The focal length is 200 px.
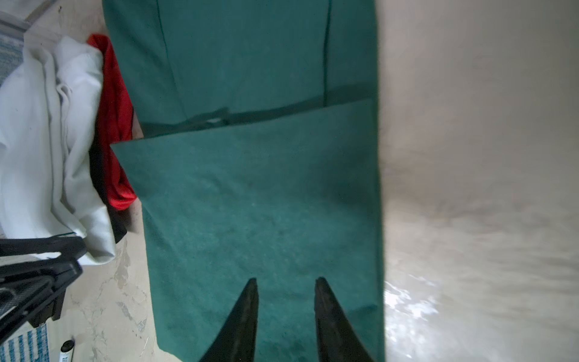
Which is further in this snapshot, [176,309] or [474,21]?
[176,309]

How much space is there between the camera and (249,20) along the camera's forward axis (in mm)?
155

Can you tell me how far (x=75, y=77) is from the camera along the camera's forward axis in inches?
7.77

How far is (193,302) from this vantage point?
0.19 meters

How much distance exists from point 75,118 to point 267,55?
0.664 feet

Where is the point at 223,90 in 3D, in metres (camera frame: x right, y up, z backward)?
(-0.052, 0.068, -0.167)

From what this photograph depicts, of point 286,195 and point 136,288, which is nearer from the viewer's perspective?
point 286,195

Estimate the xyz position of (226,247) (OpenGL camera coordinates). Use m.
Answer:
(-0.048, -0.052, -0.163)

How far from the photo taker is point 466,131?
11.3cm

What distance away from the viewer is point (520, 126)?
0.10 metres

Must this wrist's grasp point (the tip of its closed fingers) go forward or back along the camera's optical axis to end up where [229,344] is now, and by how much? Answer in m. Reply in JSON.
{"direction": "back", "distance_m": 0.034}

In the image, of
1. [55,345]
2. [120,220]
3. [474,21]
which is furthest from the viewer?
[55,345]

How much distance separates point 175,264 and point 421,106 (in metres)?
0.23

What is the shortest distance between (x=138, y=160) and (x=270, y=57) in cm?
15.2

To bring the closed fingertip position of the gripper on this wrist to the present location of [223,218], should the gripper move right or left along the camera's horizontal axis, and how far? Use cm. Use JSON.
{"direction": "left", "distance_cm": 4.9}

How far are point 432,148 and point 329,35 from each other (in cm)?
9.2

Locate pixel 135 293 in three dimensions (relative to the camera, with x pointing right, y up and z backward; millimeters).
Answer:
(-202, -145, -272)

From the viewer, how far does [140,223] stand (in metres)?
0.26

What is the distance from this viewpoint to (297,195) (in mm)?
140

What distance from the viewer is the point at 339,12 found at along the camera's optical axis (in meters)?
0.13

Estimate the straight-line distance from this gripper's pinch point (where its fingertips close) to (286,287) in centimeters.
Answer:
6.2

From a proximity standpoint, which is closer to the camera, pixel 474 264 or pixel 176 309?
pixel 474 264

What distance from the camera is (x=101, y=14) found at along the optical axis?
274 mm

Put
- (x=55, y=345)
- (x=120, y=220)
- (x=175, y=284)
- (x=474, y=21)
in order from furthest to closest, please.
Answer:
1. (x=55, y=345)
2. (x=120, y=220)
3. (x=175, y=284)
4. (x=474, y=21)

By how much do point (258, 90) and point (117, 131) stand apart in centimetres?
19.8

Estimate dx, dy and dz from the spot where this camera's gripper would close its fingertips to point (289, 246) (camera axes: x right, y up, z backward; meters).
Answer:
(0.004, 0.005, -0.052)

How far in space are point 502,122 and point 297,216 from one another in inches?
4.87
